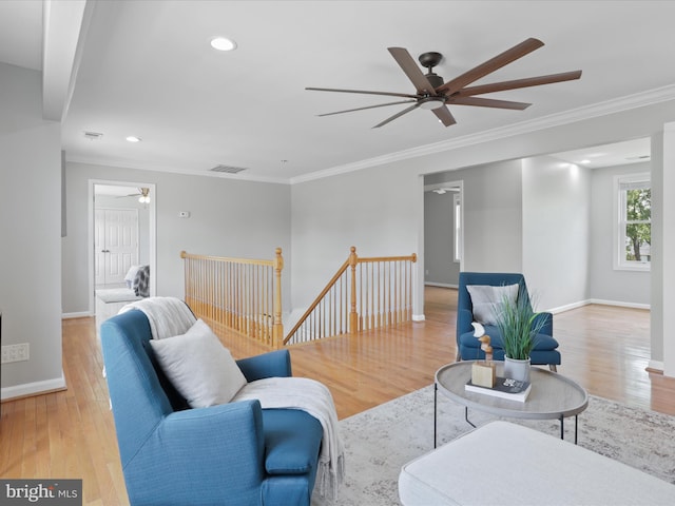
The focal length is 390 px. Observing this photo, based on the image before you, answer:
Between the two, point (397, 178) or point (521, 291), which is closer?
point (521, 291)

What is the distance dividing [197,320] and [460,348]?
214cm

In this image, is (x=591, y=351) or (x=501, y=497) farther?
(x=591, y=351)

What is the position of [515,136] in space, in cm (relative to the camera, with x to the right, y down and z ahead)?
(207, -136, 452)

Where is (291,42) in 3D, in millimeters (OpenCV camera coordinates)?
(-307, -1407, 2592)

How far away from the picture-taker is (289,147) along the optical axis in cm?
544

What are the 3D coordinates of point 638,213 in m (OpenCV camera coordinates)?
(5.32, -0.70, 6.85)

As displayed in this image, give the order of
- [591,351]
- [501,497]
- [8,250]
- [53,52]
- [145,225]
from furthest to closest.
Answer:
[145,225]
[591,351]
[8,250]
[53,52]
[501,497]

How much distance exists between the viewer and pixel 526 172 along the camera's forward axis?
5.95 meters

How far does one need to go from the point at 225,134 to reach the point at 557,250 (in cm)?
549

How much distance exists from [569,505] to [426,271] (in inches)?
364

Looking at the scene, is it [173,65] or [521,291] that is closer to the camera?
[173,65]

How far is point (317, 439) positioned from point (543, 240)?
5842 millimetres

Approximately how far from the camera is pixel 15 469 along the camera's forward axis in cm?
199

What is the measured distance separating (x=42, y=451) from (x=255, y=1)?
2.78 meters

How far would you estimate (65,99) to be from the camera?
2.71 m

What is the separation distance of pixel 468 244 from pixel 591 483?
5.81m

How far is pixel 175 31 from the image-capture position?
2447mm

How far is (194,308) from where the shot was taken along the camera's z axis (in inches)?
256

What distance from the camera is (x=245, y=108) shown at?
3.85m

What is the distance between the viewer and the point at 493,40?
8.48 ft

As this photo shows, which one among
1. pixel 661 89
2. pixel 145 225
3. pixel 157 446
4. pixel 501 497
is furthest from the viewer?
pixel 145 225

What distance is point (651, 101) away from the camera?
3535 millimetres
